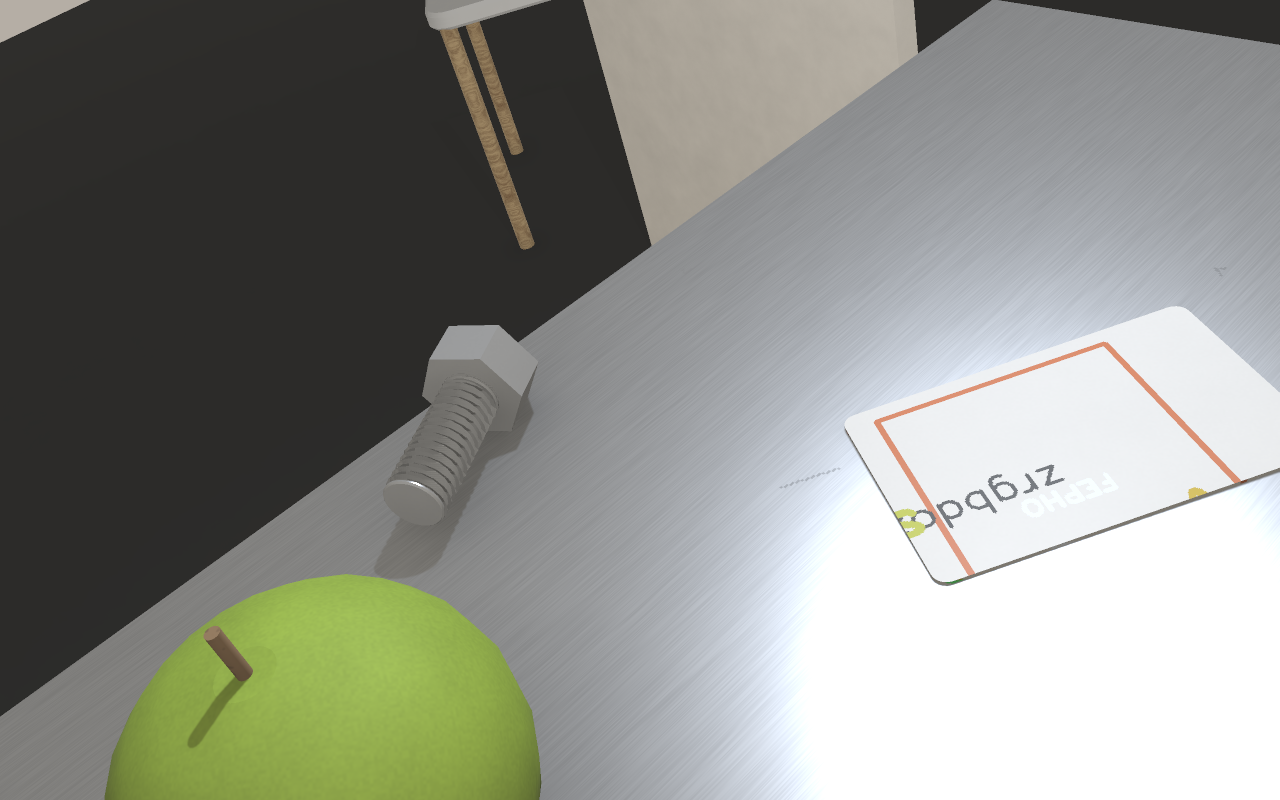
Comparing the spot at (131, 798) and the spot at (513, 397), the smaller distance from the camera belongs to the spot at (131, 798).
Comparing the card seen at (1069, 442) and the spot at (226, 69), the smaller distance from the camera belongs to the card seen at (1069, 442).
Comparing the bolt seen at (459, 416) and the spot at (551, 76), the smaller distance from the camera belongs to the bolt seen at (459, 416).
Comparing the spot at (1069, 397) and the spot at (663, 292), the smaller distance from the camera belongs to the spot at (1069, 397).
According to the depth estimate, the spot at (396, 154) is two thousand five hundred five millimetres from the camera.
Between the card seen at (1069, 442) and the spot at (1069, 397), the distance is fourteen millimetres.
